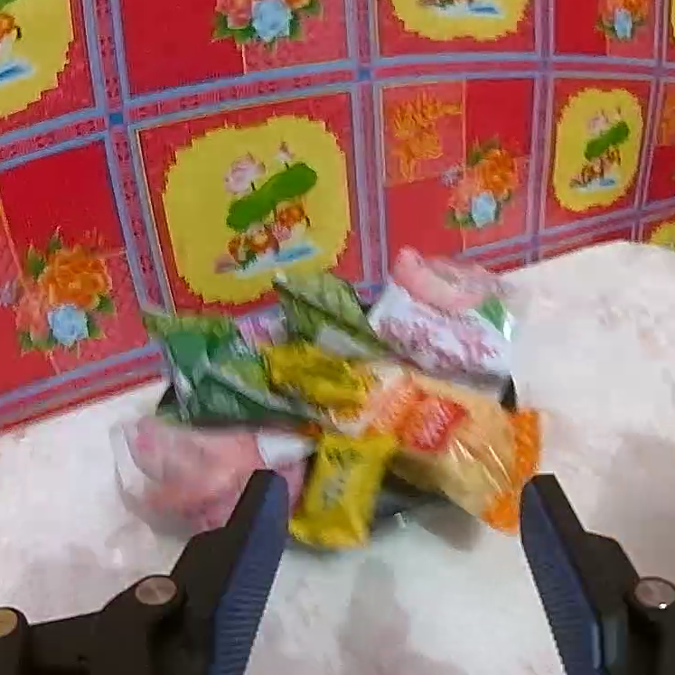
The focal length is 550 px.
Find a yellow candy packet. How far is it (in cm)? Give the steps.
Location: (340, 497)
Opposite edges: (323, 547), (356, 439)
Size in pixels = sqrt((356 - 323)^2 + (547 - 439)^2) = 113 px
True size ≈ 4.1 cm
Depth = focal length * true size / size in pixels = 550 * 4.1 / 113 = 20.0 cm
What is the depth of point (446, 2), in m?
0.31
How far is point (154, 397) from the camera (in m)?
0.30
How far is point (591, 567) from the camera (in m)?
0.09
